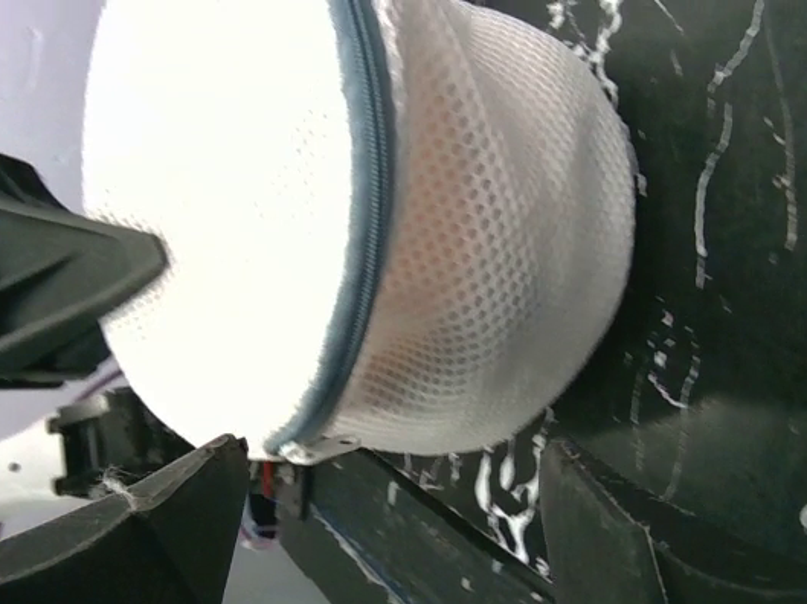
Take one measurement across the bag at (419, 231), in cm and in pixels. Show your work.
Real size ≈ 15.8 cm
Opposite edges: (150, 231), (632, 231)
Apparent size = 632 - 150 = 482 px
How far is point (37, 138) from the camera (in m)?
0.673
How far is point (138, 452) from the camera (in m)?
0.465
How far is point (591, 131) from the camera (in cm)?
19.2
